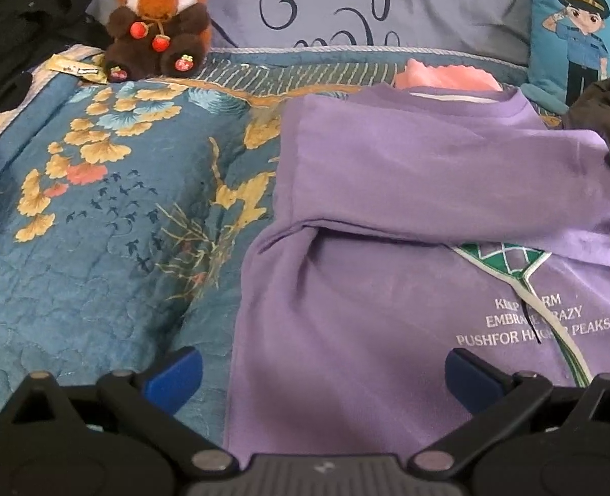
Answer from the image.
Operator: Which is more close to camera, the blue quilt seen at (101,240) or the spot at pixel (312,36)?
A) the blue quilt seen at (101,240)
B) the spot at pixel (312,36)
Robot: A)
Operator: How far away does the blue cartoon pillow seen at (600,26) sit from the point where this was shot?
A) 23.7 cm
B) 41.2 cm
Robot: B)
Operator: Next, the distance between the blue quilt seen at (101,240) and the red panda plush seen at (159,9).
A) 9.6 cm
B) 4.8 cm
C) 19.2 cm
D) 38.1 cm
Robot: D)
